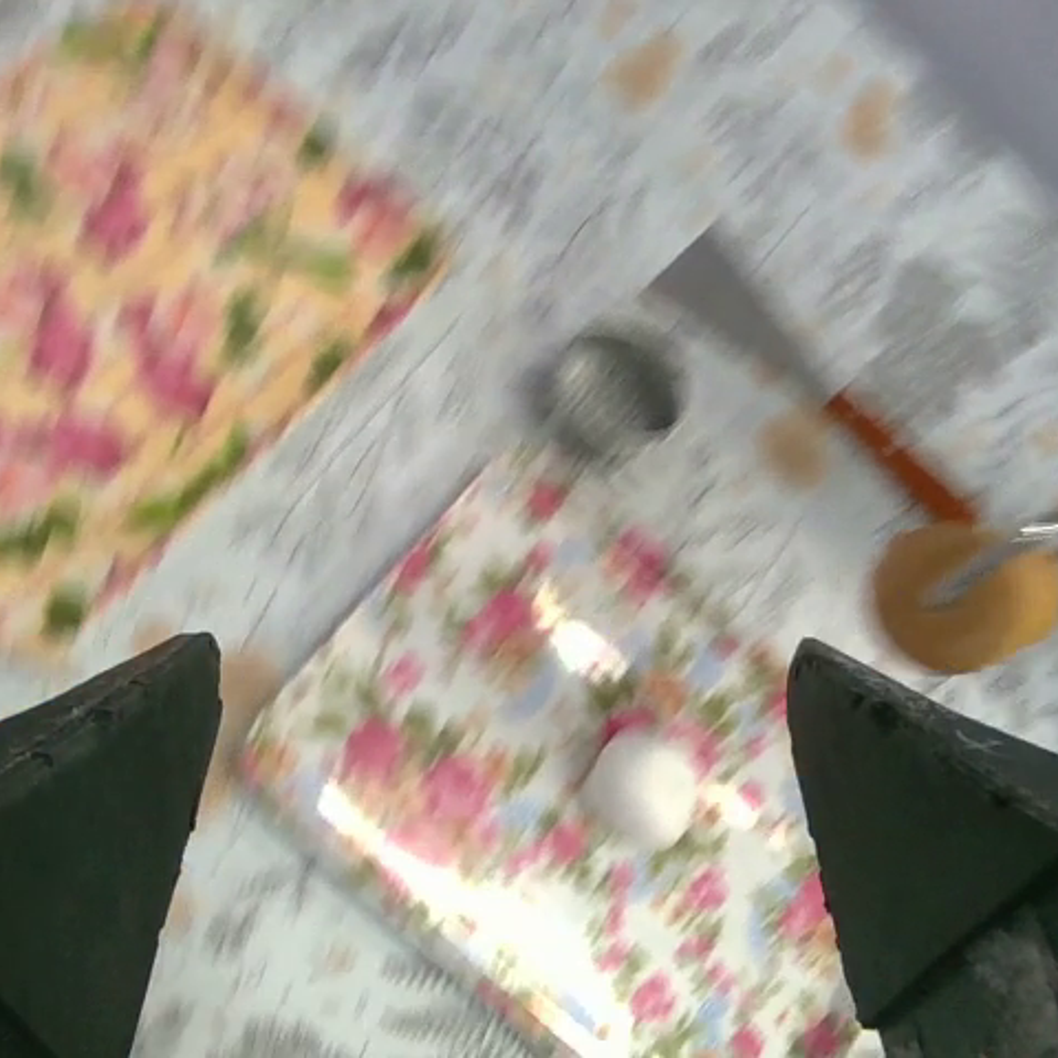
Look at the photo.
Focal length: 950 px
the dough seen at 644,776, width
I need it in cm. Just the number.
4.9
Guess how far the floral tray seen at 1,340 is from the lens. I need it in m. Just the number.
0.407
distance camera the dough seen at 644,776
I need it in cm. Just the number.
40.5
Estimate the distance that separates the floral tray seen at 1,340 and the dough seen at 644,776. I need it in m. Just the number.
0.335
